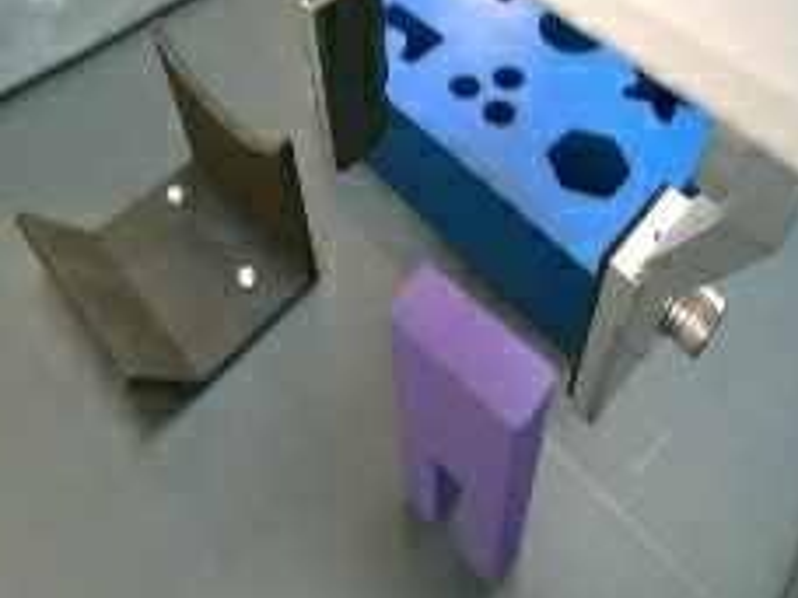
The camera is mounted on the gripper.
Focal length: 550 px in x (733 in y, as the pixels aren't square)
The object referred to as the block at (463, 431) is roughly 0.102 metres long.
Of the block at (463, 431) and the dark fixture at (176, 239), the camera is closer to the block.
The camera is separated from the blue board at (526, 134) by 0.292 metres.
